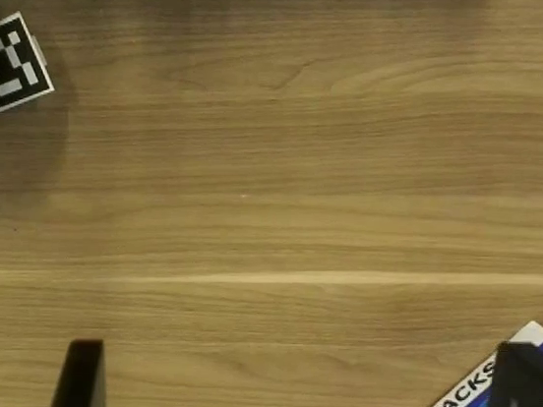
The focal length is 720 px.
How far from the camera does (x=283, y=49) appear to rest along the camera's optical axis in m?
0.634

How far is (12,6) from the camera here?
598 mm

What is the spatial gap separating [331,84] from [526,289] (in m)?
0.277

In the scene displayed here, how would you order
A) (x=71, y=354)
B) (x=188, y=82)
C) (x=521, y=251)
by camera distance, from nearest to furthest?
(x=71, y=354)
(x=188, y=82)
(x=521, y=251)

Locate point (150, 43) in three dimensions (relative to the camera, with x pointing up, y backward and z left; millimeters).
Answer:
(136, -620, 103)

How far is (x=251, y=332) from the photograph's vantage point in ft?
2.307

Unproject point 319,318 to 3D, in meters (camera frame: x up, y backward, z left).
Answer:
(-0.112, -0.707, -0.045)

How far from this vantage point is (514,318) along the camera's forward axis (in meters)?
0.732

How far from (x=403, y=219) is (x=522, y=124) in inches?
5.03

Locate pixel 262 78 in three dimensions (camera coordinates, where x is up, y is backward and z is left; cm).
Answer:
(10.7, -63.8, 1.0)

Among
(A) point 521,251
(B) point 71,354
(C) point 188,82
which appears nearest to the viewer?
(B) point 71,354

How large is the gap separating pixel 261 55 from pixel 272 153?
0.086 m

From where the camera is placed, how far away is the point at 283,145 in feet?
2.153

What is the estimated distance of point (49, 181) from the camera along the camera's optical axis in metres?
0.642

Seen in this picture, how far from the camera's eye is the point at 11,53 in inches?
23.38

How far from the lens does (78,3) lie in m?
0.604

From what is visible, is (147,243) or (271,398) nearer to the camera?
(147,243)

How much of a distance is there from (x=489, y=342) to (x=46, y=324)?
43.4 centimetres

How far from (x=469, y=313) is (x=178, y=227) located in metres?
0.293

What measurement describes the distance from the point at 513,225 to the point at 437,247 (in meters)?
0.071

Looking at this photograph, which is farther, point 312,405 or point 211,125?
point 312,405

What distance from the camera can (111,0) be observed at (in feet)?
1.990

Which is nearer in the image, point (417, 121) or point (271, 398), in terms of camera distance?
point (417, 121)
